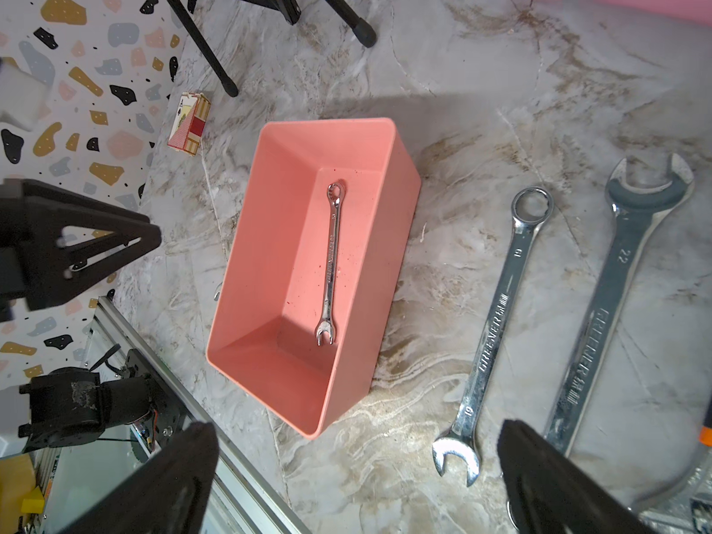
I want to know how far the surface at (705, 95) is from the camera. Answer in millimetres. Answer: Roughly 191 millimetres.
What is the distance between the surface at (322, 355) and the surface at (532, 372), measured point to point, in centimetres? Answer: Roughly 19.9 centimetres.
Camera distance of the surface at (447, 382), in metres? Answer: About 0.256 metres from the camera.
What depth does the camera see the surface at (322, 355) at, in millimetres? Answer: Estimated at 326 millimetres.
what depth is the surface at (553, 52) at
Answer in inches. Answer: The depth is 9.5 inches.
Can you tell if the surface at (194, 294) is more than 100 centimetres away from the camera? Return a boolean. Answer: False
